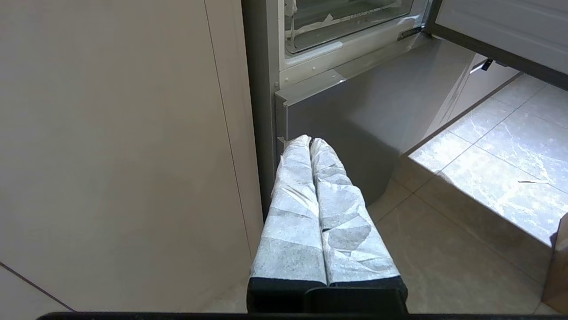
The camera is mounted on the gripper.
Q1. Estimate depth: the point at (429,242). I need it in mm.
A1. 1236

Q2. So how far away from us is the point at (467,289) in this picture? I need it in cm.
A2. 108.8

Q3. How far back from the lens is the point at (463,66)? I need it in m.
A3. 1.347

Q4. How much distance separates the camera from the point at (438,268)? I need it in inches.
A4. 45.2

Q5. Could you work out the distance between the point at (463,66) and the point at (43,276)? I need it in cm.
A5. 166.2

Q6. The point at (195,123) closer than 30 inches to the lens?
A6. Yes

